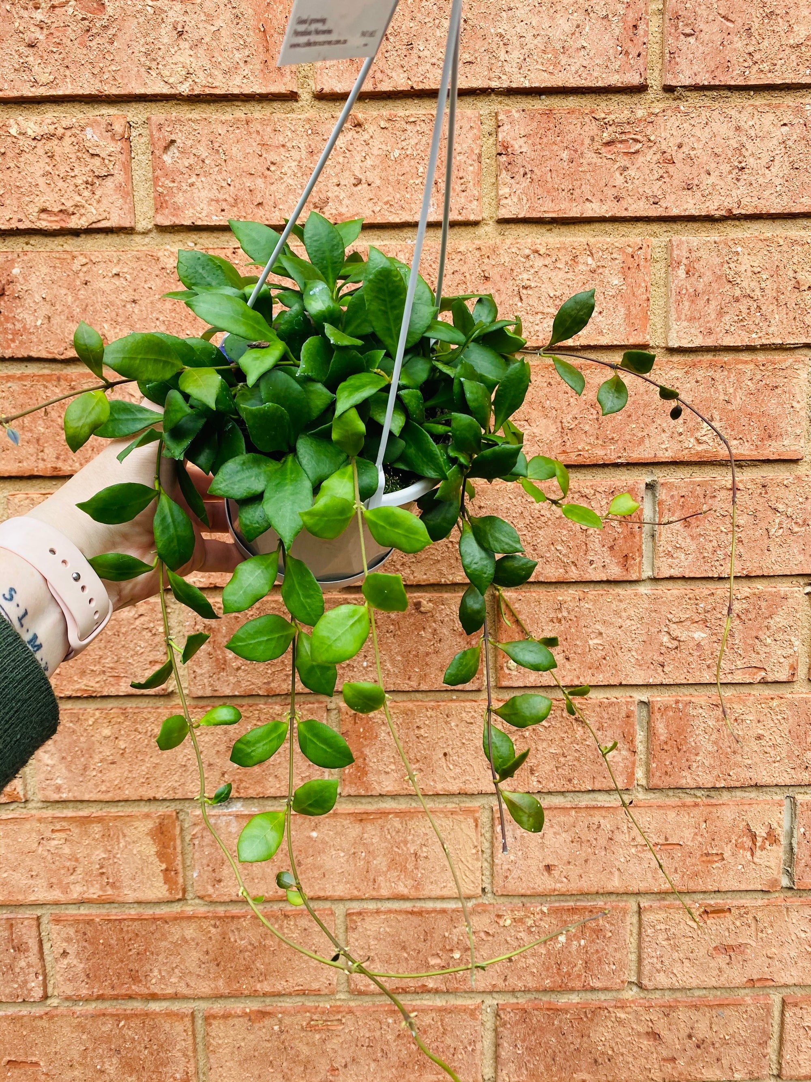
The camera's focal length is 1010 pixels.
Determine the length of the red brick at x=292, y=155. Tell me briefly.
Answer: 244 mm or so.
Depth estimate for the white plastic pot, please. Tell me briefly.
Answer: Depth: 576 mm.
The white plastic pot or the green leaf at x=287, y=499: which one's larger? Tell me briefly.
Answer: The white plastic pot is larger.
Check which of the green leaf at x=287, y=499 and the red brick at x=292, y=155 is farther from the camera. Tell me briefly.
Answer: The red brick lies farther out.
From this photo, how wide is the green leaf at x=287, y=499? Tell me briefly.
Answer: Probably around 24 mm.
